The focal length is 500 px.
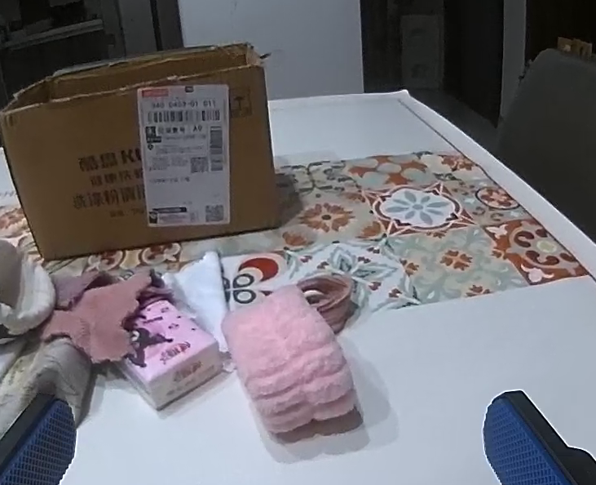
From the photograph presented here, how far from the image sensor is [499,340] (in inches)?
12.29

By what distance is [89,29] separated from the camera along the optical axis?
3.08 meters

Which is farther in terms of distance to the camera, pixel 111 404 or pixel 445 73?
pixel 445 73

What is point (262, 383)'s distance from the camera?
23.9 cm

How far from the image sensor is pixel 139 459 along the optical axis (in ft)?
0.82

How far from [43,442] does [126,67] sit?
479 millimetres

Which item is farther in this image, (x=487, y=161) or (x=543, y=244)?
(x=487, y=161)

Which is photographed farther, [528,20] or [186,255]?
[528,20]

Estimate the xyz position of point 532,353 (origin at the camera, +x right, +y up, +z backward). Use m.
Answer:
(0.154, -0.072, -0.298)

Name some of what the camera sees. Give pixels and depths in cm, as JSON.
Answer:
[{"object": "grey zip pouch", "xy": [13, 386], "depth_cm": 26.5}, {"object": "thin pink strap", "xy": [333, 294], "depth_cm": 35.8}, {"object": "pink cloth", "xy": [103, 311], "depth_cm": 32.5}, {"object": "pink tissue pack", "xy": [173, 361], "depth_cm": 27.9}, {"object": "white table", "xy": [474, 373], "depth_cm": 29.0}, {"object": "open cardboard box", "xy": [143, 169], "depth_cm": 40.4}]

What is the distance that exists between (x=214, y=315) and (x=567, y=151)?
0.45m

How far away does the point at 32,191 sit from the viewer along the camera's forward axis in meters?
0.39

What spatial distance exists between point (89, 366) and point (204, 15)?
143.4cm

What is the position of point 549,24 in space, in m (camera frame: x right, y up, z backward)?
(1.349, 1.163, -2.268)

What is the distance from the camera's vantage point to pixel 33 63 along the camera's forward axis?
3.13 metres

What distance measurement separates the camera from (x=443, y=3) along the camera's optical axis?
132.01 inches

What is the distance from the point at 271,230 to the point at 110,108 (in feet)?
0.59

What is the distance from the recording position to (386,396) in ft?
0.93
